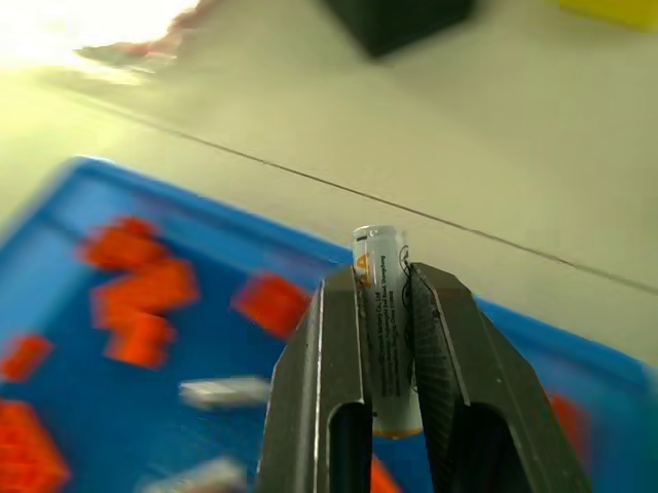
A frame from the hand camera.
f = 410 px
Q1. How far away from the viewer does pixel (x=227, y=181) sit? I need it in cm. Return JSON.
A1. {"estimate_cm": 31.3}

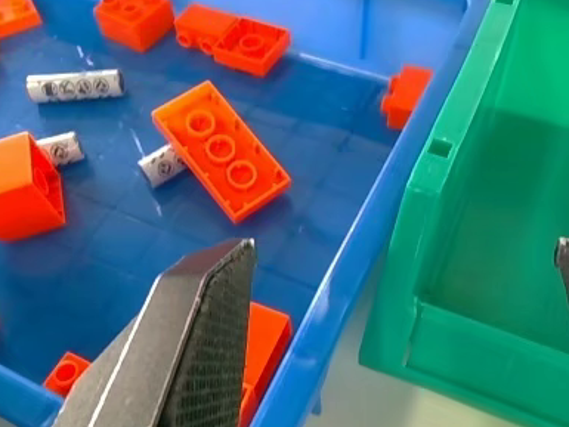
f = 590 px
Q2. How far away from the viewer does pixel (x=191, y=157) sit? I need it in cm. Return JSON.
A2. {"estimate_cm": 25.5}

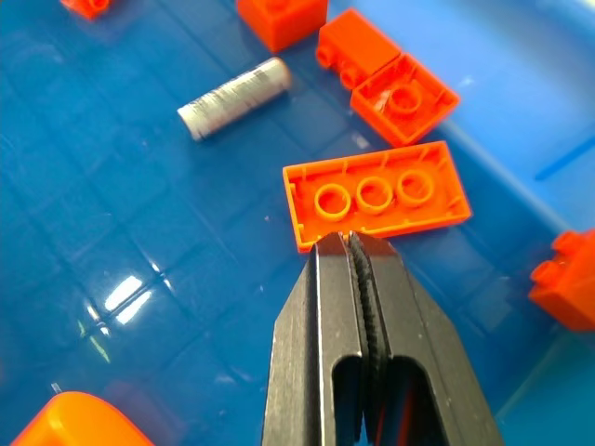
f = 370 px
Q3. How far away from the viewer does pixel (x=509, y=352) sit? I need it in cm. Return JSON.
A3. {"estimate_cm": 12.8}

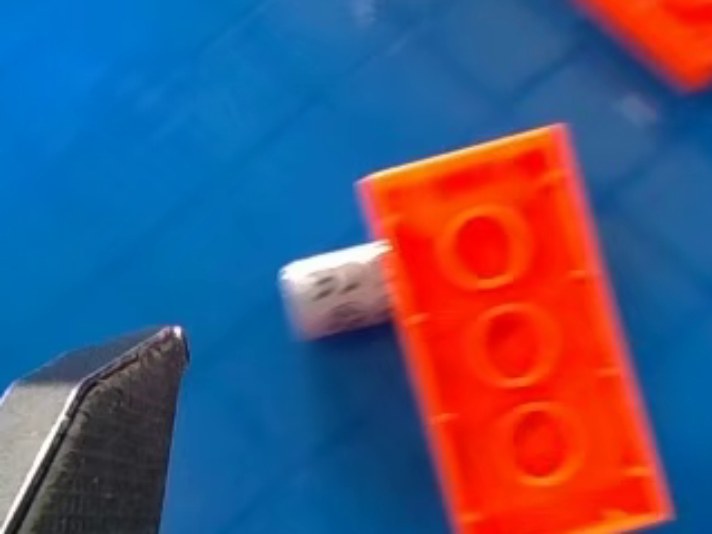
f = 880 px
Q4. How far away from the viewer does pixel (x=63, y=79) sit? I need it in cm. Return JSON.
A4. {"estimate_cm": 17.9}

